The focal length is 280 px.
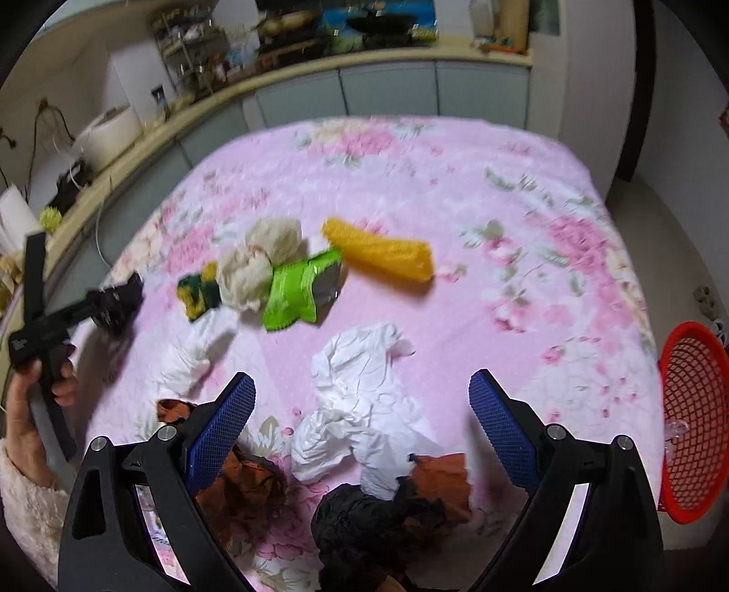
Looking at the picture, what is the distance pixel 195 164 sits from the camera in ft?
2.368

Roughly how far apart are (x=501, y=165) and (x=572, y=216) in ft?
0.353

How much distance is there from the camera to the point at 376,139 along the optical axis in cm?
34.3

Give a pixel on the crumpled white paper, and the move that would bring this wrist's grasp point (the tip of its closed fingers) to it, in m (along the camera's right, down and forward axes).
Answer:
(359,401), offset (-0.002, 0.020, 0.018)

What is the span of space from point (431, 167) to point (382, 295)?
0.602ft

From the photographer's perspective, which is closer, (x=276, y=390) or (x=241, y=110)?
(x=276, y=390)

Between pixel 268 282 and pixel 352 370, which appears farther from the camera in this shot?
pixel 268 282

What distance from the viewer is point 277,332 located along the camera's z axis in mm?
194

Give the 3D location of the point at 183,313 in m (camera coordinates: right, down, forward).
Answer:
(-0.164, 0.013, 0.221)

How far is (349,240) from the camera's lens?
0.605 ft

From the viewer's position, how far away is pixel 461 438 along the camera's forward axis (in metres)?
0.132

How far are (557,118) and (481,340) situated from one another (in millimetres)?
959

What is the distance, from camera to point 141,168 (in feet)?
1.659

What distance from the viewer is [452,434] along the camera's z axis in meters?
0.134

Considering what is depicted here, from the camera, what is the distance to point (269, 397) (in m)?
0.165

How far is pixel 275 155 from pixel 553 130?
0.913 metres

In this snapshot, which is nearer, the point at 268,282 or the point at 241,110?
the point at 268,282

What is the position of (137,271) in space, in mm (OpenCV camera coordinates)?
(-300, -37, 285)
